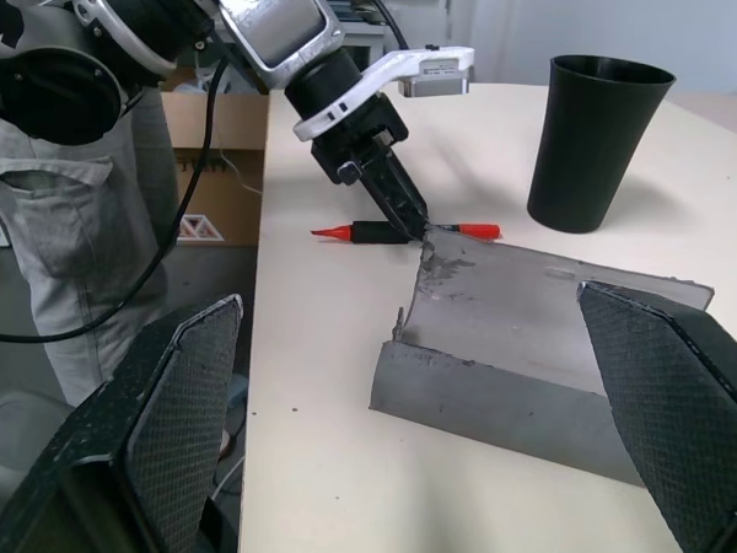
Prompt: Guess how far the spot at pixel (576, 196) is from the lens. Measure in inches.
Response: 14.0 inches

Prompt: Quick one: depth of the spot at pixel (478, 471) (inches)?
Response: 8.0 inches

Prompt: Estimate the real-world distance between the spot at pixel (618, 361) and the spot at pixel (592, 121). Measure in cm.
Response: 27.6 centimetres

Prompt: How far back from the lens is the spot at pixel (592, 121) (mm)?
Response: 316 millimetres

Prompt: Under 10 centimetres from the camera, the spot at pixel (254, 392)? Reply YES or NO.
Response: NO

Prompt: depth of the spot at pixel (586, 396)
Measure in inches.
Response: 8.1 inches

